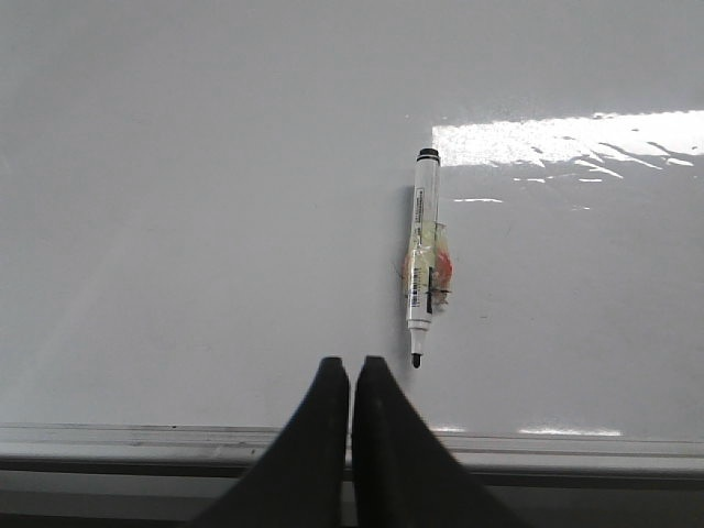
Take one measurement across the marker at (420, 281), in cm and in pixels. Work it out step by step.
Actual size ≈ 13.9 cm
Edges: (415, 366), (428, 149)
Size in the image = sqrt((428 - 415)^2 + (366 - 149)^2) = 217 px
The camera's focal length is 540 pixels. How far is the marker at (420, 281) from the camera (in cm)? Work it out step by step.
Depth = focal length * actual size / size in the image = 540 * 13.9 / 217 = 34.6 cm
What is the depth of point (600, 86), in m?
0.40
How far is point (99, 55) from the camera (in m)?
0.43
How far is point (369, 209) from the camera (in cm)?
36.4
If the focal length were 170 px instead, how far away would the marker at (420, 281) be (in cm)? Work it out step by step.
Depth = focal length * actual size / size in the image = 170 * 13.9 / 217 = 10.9 cm
